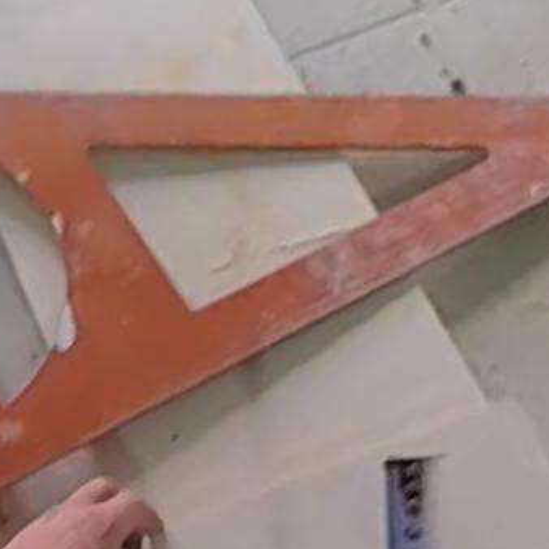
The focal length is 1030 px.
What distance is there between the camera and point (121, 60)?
0.807m

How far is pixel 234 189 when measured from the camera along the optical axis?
0.769 m

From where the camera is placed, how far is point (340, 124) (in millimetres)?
804

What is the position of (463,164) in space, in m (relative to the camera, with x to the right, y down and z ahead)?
(0.137, -0.078, 0.791)

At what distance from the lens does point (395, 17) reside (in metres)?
0.872

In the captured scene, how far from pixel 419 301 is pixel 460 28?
0.847ft

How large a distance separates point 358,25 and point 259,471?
1.278 feet

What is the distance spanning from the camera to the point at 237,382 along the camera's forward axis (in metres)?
0.677

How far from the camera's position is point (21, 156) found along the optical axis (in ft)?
2.465

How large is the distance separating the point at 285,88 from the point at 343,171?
82 mm

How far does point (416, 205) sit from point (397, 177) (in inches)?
1.54

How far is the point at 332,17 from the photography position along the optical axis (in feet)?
2.844

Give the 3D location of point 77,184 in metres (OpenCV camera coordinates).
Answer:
(-0.141, -0.064, 0.740)

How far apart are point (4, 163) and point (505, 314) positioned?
372mm

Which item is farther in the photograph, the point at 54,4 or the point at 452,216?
the point at 54,4

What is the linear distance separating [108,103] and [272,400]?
0.874ft

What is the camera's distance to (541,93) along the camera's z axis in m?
0.843

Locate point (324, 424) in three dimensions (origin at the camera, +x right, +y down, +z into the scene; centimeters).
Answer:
(3.3, 9.8, 67.7)

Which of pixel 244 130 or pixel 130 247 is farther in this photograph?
pixel 244 130

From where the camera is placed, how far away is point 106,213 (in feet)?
2.401
